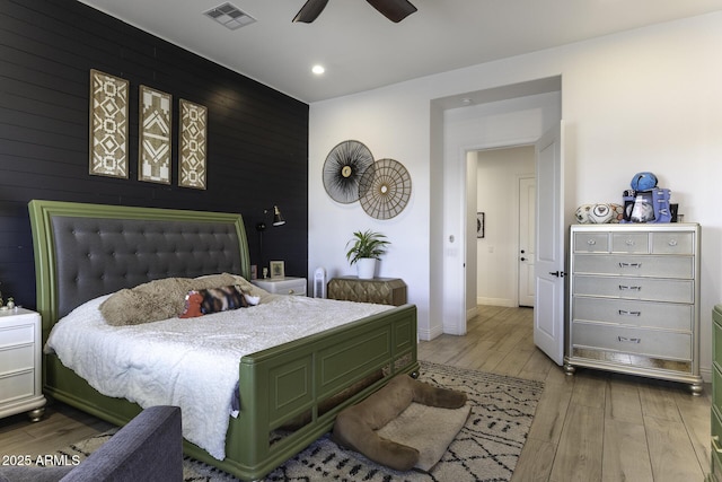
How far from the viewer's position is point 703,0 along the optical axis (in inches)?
121

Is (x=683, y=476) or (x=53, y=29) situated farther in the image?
(x=53, y=29)

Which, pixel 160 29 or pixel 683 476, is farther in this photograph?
pixel 160 29

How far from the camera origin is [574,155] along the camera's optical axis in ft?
12.4

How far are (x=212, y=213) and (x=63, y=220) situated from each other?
131cm

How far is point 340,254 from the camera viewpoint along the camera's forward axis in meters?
5.23

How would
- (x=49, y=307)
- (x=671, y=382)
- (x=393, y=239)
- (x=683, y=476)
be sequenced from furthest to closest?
(x=393, y=239) > (x=671, y=382) > (x=49, y=307) > (x=683, y=476)

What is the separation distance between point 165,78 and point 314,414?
3244mm

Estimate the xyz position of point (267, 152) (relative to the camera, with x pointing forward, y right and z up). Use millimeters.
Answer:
(4777, -1099, 1039)

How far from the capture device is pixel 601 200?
3664 millimetres

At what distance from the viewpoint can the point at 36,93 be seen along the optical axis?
9.46ft

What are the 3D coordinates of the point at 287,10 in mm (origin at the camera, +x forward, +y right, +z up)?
(3219, -588, 1831)

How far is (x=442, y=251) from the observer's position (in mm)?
4984

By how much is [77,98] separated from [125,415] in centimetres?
237

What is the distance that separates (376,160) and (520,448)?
11.6 feet

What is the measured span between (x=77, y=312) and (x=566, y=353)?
12.8 ft

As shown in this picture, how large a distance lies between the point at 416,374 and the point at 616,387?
1.57 meters

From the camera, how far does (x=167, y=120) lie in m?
3.69

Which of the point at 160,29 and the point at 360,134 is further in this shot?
the point at 360,134

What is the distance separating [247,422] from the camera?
180 cm

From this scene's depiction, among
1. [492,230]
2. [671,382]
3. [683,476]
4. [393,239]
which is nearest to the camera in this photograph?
[683,476]

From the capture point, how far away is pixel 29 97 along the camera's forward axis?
2.85 meters

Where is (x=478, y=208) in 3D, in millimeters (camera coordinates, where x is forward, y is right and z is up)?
(7477, 2179, 605)
